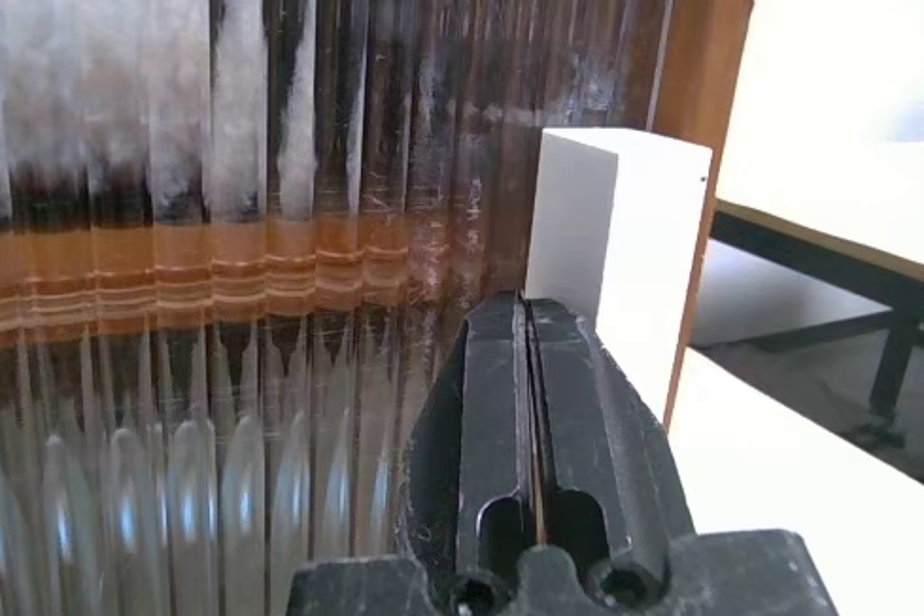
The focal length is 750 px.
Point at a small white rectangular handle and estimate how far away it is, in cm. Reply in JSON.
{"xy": [618, 252], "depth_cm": 11.7}
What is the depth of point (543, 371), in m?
0.087
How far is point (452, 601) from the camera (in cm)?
6.4
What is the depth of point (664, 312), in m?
0.126
